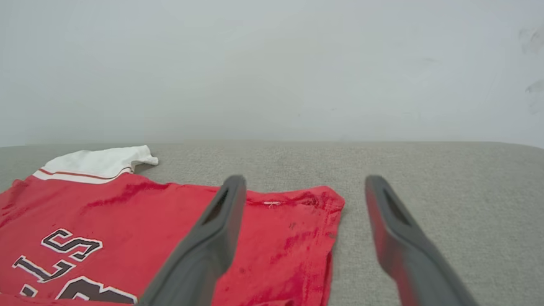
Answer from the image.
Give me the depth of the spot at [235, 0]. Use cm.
about 53.7 centimetres
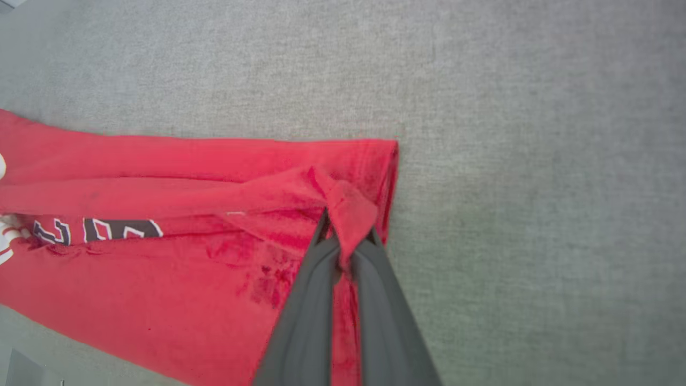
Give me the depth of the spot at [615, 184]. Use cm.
about 10.6 centimetres
